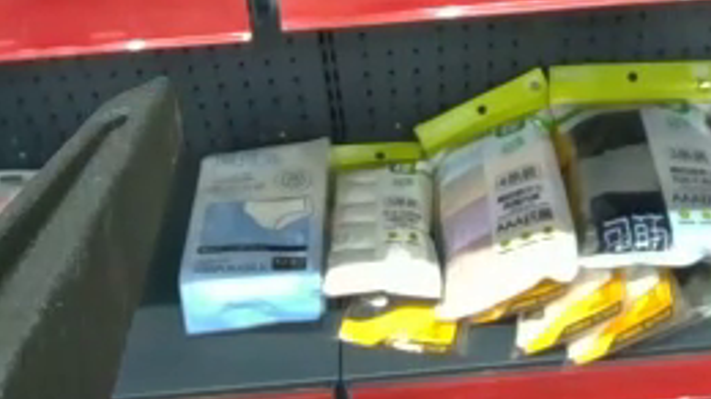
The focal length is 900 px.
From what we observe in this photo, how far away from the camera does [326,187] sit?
84.8 centimetres

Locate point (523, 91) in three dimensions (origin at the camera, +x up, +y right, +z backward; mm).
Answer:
(101, 158, -837)

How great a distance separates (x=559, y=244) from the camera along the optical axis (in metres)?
0.72

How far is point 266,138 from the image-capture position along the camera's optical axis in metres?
0.92

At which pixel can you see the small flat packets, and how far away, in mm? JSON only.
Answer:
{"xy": [479, 211], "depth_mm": 790}

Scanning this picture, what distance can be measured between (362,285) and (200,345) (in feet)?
0.48

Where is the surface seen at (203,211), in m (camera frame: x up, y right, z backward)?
(-0.011, -0.135, -0.832)

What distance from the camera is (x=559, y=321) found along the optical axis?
2.396 feet

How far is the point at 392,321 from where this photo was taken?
77.2 centimetres

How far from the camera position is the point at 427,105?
894 mm

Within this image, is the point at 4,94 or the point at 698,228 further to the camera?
the point at 4,94

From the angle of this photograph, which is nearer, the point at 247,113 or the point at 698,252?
the point at 698,252

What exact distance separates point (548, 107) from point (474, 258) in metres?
0.17

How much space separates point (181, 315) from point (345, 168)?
20.6 centimetres

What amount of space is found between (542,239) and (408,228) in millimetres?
134

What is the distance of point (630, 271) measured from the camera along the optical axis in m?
0.71

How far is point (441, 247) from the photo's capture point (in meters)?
0.81
